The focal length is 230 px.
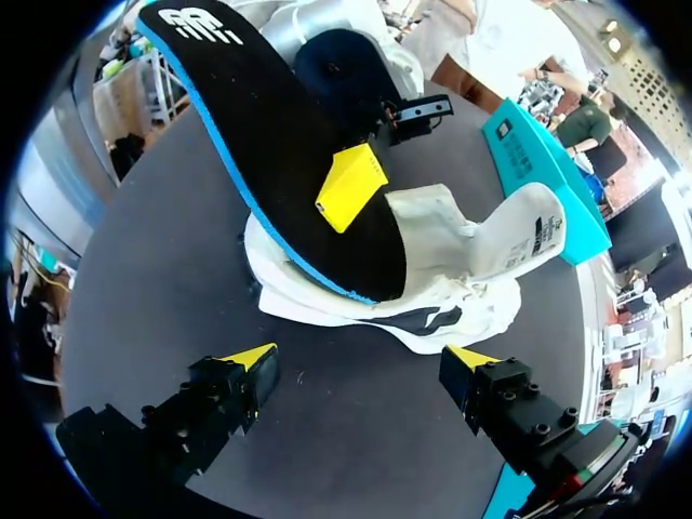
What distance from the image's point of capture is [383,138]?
0.395 ft

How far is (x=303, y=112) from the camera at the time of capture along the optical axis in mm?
86

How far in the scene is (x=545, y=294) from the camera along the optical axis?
321 mm

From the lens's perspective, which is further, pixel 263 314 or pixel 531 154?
pixel 531 154

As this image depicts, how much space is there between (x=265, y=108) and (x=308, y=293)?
0.321 ft

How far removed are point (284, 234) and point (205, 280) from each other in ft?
0.542

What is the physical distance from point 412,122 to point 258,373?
0.172 meters

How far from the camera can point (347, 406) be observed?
0.179 meters

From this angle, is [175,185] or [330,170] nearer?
[330,170]

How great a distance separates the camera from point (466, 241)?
16.6cm

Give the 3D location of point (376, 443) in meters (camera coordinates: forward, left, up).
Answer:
(0.170, -0.015, -0.171)

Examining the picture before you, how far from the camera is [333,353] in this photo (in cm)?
19.5

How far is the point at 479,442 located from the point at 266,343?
0.912 feet

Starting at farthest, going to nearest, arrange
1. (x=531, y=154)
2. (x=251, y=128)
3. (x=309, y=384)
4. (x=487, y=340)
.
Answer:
(x=531, y=154)
(x=487, y=340)
(x=309, y=384)
(x=251, y=128)

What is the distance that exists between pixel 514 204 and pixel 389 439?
0.765 ft

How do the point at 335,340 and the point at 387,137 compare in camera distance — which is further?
the point at 335,340

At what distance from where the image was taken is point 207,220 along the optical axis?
7.97 inches

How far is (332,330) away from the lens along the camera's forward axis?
0.665ft

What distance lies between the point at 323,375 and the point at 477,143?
0.571m

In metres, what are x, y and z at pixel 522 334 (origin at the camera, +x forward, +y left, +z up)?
(0.269, -0.243, -0.103)

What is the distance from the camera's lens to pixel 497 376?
0.204ft

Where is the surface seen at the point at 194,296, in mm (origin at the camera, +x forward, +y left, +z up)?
(173, 159, -29)

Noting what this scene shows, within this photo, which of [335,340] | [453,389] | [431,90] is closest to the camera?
[453,389]
